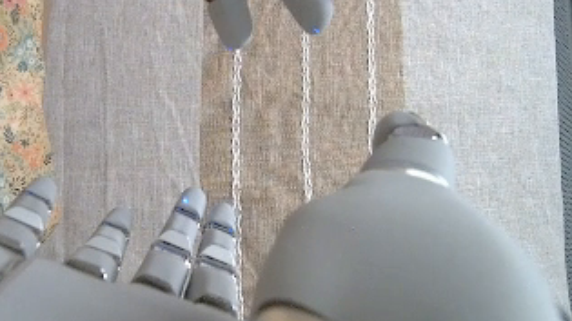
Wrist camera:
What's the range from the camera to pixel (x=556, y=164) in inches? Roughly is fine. approx. 30 inches
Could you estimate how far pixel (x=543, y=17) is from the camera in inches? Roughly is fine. approx. 32 inches
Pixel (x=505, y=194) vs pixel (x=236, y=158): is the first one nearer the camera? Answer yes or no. no
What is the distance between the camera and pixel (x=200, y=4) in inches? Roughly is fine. approx. 24 inches
